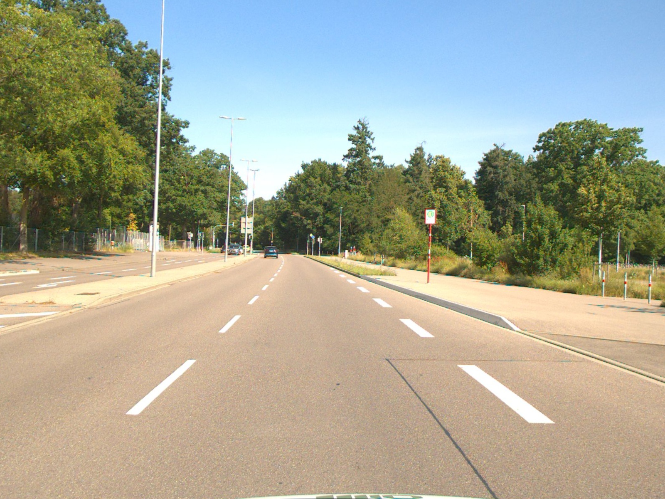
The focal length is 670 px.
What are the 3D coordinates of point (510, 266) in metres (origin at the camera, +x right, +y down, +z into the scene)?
(9.99, 0.92, 37.74)

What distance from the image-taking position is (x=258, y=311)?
1607cm

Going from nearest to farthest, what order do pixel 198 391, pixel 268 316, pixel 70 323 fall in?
pixel 198 391, pixel 70 323, pixel 268 316

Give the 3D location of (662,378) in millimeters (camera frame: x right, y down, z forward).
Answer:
(4194, 1561, 8524)

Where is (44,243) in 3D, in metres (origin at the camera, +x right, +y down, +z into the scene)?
(-25.78, -0.47, 60.20)

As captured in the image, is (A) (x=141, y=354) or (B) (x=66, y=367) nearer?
(B) (x=66, y=367)

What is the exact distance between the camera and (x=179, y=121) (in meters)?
58.6

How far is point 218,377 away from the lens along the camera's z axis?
26.3 feet

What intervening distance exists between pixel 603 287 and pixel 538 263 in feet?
30.7

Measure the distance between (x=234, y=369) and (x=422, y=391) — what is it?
2538 millimetres

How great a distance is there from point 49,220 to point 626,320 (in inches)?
2197

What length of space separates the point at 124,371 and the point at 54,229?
5830cm

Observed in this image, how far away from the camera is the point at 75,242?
70811 mm

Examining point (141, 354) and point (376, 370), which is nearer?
point (376, 370)

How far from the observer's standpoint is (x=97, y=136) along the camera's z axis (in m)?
47.7

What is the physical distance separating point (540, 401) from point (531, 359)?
283 cm

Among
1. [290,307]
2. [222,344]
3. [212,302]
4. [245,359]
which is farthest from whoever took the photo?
[212,302]

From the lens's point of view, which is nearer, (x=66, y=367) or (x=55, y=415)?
(x=55, y=415)

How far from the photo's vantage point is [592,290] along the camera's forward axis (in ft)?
88.6

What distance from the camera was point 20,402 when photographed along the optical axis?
21.4 feet

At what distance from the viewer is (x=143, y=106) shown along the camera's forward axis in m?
61.7

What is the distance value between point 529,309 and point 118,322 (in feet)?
33.0

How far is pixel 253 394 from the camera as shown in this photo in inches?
278
